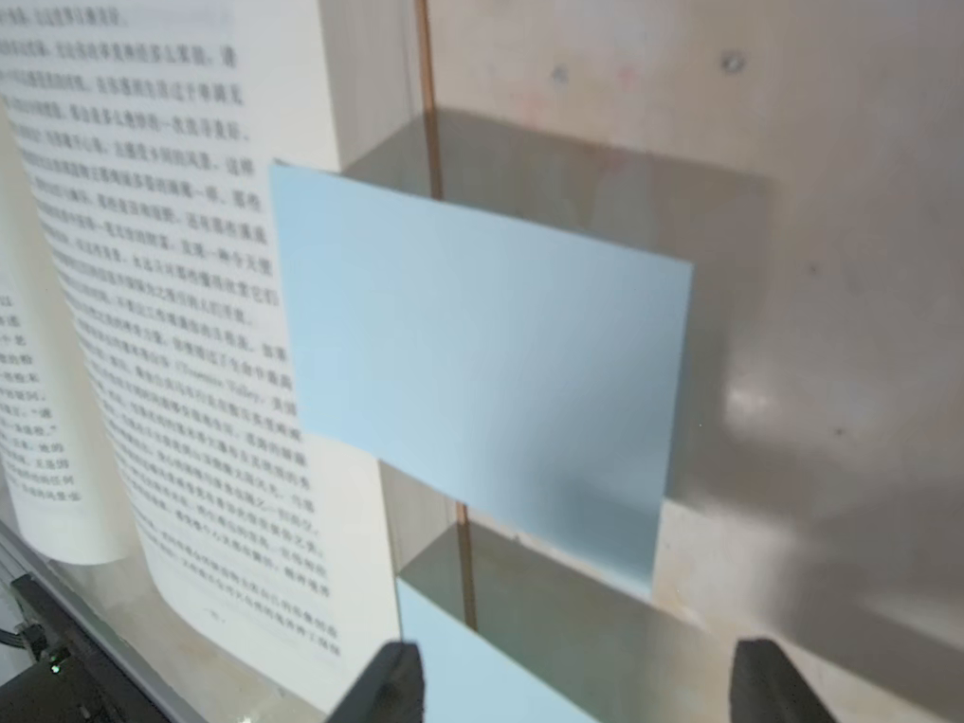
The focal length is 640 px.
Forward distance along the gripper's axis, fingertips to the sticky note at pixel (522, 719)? Around 0.7 in forward.
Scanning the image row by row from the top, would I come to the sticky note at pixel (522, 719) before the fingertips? No.
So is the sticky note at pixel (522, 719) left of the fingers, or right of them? Left!
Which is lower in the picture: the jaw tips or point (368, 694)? Point (368, 694) is lower in the picture.
